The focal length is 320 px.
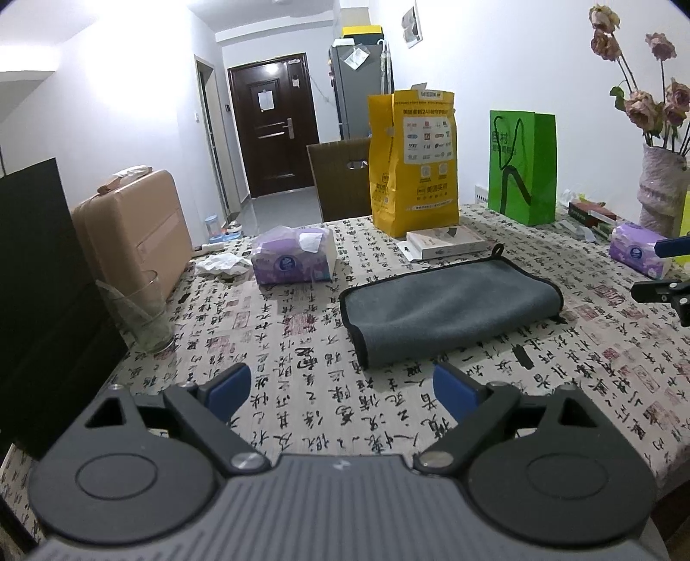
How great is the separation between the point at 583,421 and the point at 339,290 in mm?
456

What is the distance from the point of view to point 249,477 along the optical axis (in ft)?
0.172

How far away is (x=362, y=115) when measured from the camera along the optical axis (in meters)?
2.844

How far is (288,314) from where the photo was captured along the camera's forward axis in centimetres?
47.6

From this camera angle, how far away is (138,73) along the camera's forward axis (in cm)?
194.8

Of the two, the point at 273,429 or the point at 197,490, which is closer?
the point at 197,490

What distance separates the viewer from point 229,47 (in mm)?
3547

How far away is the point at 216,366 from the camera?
0.389 meters

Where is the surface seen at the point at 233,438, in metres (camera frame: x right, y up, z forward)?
(-0.025, -0.035, 0.066)

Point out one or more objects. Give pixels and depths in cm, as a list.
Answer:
- grey towel [449, 311]: 39.3 cm
- yellow bag [414, 164]: 58.8 cm
- white box [444, 244]: 56.6 cm
- tissue pack [296, 261]: 53.1 cm
- table [302, 423]: 29.9 cm
- green bag [522, 166]: 62.9 cm

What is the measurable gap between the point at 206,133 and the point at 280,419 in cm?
361.4

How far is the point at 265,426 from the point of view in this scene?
29.9 centimetres

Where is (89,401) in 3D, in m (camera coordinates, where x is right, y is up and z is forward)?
(-0.356, -0.160, 0.328)

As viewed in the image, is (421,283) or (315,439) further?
(421,283)

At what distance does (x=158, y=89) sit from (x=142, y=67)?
0.316 meters

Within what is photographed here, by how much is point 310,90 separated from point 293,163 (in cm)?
113.5

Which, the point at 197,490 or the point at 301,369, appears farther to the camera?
the point at 301,369

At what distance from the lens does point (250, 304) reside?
1.688 ft
